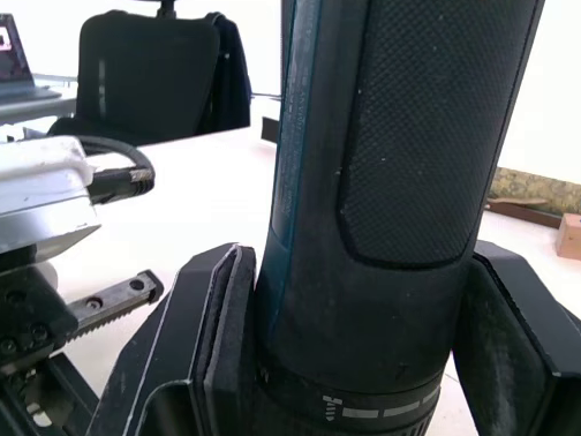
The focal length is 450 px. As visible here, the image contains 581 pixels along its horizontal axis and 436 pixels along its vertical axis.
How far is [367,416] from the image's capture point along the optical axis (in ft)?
0.256

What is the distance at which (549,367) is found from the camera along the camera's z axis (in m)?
0.057

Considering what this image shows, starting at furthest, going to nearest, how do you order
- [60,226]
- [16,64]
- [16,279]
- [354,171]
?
1. [16,64]
2. [16,279]
3. [60,226]
4. [354,171]

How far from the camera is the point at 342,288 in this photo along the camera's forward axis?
0.069 m

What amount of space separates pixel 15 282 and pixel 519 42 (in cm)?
16.6

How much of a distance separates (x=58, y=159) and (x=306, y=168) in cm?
7.4

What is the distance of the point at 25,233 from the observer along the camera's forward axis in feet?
0.342

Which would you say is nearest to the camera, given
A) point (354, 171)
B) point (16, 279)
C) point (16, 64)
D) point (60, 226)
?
point (354, 171)

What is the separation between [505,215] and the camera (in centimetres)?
50.4

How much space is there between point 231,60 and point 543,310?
1018mm

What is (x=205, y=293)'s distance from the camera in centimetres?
7.2

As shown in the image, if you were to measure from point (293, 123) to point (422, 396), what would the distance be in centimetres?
5.4

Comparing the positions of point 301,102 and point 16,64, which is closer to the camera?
point 301,102

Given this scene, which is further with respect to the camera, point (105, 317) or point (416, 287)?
point (105, 317)

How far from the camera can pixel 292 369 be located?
0.252ft

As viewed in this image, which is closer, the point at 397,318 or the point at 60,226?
the point at 397,318

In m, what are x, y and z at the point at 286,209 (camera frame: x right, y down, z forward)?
(-0.001, -0.001, 0.070)

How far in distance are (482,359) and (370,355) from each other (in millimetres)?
18

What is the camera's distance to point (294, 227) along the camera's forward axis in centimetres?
6.9

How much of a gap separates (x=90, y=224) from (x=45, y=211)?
11 mm

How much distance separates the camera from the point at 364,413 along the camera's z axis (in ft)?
0.255

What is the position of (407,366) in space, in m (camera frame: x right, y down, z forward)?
(0.020, 0.025, 0.076)

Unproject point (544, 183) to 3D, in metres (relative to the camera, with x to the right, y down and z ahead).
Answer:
(0.269, -0.036, 0.480)
